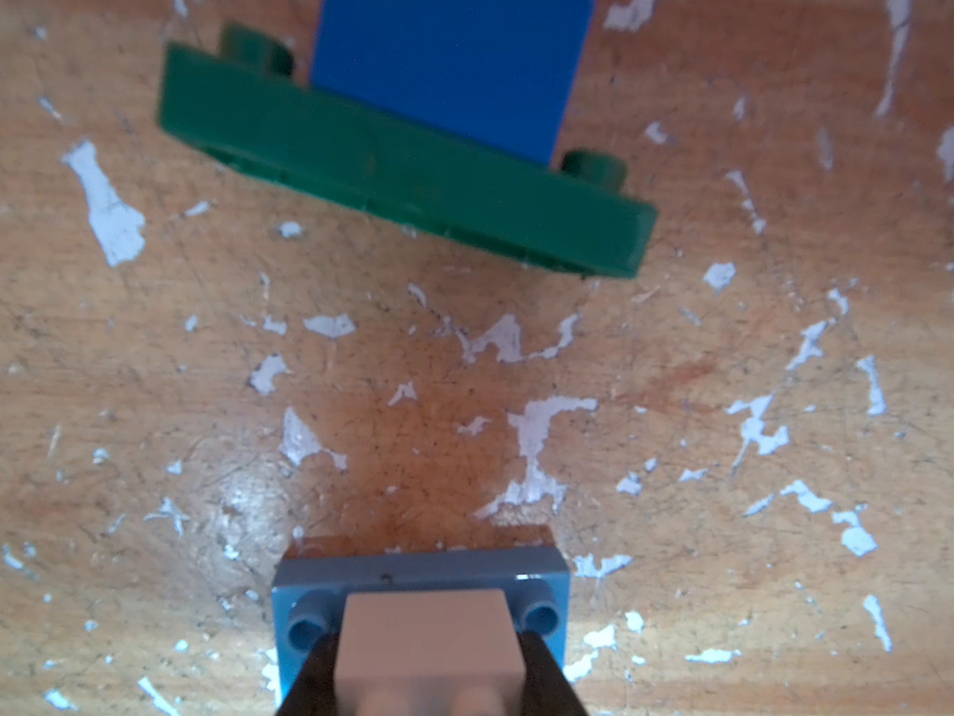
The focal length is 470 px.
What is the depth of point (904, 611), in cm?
12.3
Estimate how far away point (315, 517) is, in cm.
10.4
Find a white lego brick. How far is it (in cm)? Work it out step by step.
Location: (427, 676)
Endpoints: (337, 704), (519, 704)
Size in pixels = 519 - 337 = 182 px
Physical size ~ 2.9 cm
Depth = focal length * physical size / size in pixels = 470 * 2.9 / 182 = 7.5 cm
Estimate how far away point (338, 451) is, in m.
0.101
